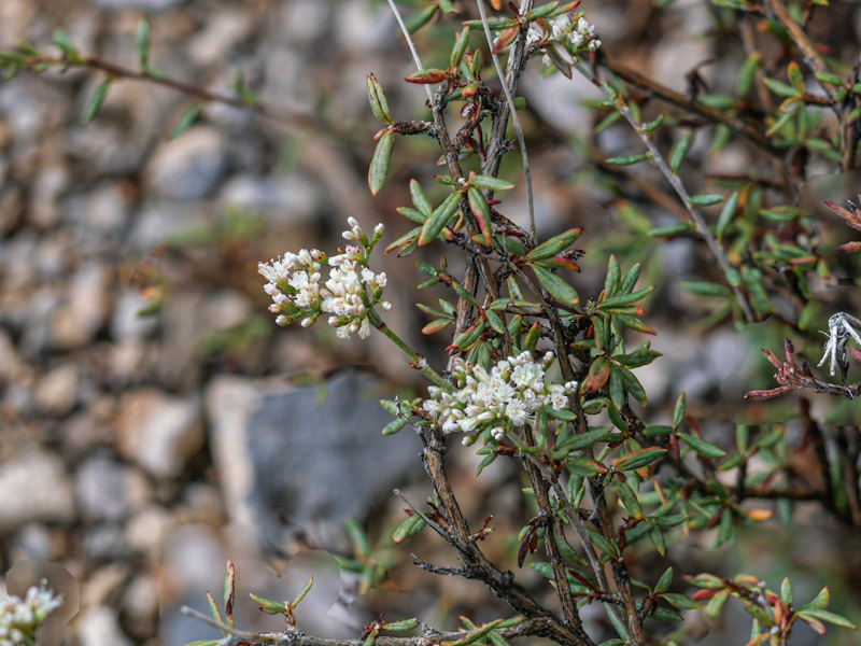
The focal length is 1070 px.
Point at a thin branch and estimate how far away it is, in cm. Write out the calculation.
Position in the image: (185, 89)
Endpoints: (30, 57), (327, 128)
Apparent span = √((327 − 30)² + (128 − 57)²) = 305 px
Real span ≈ 6.7 cm
Distance = focal length × real span / apparent span = 1070 × 6.7 / 305 = 23.5 cm
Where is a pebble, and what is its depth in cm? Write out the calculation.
Position in the image: (82, 308)
Endpoints: (66, 348), (99, 264)
Apparent span = √((99 − 66)² + (348 − 264)²) = 90 px
Real span ≈ 2.6 cm
Distance = focal length × real span / apparent span = 1070 × 2.6 / 90 = 30.9 cm
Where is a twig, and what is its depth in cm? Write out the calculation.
Position in the image: (679, 193)
Endpoints: (578, 61), (754, 320)
Apparent span = √((754 − 578)² + (320 − 61)²) = 313 px
Real span ≈ 5.3 cm
Distance = focal length × real span / apparent span = 1070 × 5.3 / 313 = 18.1 cm
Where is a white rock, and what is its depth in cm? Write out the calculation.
Position in the image: (159, 431)
Endpoints: (123, 399), (189, 457)
Apparent span = √((189 − 123)² + (457 − 399)²) = 88 px
Real span ≈ 2.3 cm
Distance = focal length × real span / apparent span = 1070 × 2.3 / 88 = 28.0 cm
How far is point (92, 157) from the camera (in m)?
0.317
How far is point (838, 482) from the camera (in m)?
0.198
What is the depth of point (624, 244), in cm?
23.7
